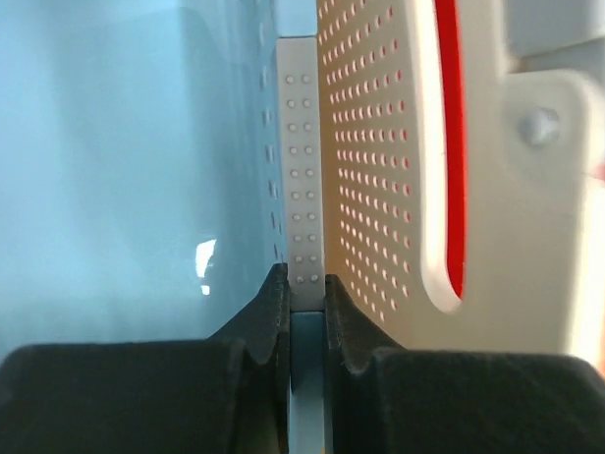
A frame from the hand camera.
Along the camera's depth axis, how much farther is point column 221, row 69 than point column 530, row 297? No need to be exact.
13 centimetres
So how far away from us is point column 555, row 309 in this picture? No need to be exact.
8 centimetres
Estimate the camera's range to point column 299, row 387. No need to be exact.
12 centimetres
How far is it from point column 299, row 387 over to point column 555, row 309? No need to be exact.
7 centimetres
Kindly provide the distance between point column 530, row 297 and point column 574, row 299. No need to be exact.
1 centimetre
